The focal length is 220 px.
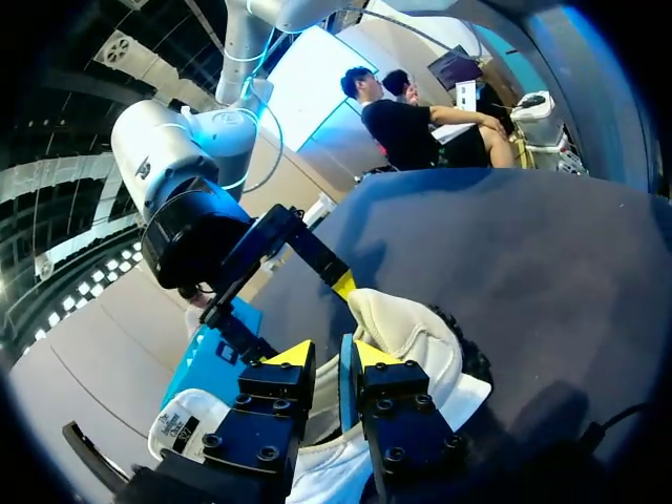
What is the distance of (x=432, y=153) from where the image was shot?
1.025 meters

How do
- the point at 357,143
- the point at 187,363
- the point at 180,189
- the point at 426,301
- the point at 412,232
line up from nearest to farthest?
1. the point at 180,189
2. the point at 426,301
3. the point at 412,232
4. the point at 187,363
5. the point at 357,143

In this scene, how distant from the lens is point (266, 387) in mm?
70

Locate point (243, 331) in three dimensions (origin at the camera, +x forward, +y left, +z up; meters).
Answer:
(0.184, 0.084, -0.069)

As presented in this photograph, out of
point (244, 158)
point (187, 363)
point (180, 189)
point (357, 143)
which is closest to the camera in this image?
point (180, 189)

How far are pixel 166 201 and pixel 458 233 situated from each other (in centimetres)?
33.7

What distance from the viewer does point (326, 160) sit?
78.93 inches

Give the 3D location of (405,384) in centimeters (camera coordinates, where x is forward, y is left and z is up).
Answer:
(7.0, -2.7, -4.8)

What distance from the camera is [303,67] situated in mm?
1250

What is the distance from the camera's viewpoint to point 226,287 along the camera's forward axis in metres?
0.180

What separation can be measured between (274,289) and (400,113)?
3.341ft

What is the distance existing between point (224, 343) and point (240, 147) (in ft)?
1.433

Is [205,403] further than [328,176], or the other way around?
[328,176]

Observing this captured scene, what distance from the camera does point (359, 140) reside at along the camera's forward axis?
1.788 meters

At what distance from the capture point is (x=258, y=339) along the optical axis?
7.50 inches

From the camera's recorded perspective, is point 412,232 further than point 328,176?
No

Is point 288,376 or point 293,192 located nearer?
point 288,376

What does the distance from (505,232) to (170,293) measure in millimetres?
2816

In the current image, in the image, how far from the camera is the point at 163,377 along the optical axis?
1255 millimetres

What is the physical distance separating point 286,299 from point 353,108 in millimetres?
1710

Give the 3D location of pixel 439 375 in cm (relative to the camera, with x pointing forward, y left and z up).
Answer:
(10.3, -6.0, -6.7)

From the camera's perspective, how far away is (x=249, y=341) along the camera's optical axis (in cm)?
18.2

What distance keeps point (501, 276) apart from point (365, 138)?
1916 millimetres
